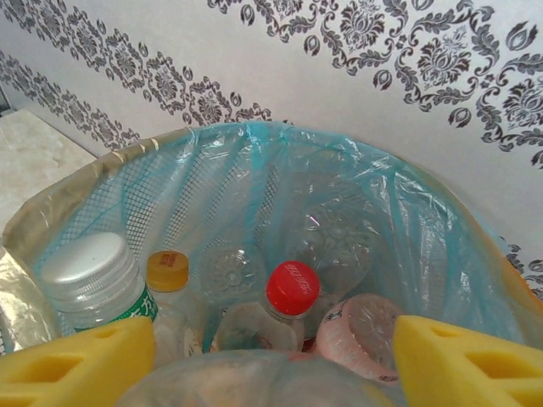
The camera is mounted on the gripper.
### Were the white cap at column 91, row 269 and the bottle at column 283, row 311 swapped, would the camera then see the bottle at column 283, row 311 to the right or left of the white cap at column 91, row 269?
left

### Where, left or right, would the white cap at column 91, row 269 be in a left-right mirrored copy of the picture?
right

